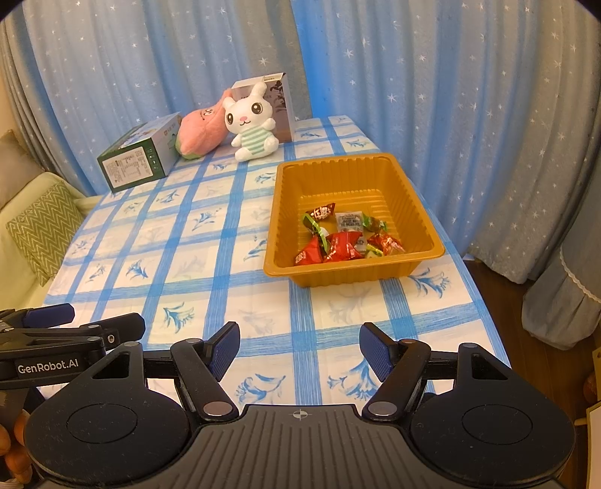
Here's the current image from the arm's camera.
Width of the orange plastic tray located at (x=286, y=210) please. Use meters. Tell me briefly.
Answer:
About 0.219 metres, judging by the image.
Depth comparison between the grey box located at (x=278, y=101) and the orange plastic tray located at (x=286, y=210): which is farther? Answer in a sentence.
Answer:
The grey box is further away.
